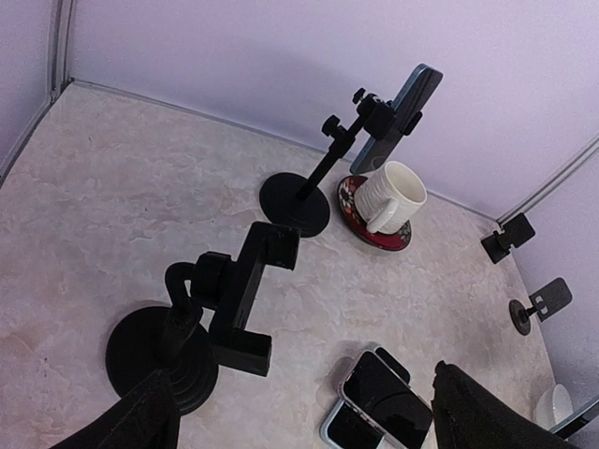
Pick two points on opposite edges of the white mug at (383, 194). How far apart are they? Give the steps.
True size ≈ 9.1 cm
Edge pixels: (369, 179), (408, 219)
Size in the image = √((408 − 369)² + (219 − 179)²) = 56 px
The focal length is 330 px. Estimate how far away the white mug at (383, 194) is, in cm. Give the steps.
Distance = focal length × true size ÷ size in the image = 330 × 9.1 ÷ 56 = 53.6 cm
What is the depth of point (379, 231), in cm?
54.0
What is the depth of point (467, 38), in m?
0.461
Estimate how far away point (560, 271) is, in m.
0.723
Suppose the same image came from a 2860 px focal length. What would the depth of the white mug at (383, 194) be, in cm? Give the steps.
Distance = focal length × true size ÷ size in the image = 2860 × 9.1 ÷ 56 = 464.8 cm
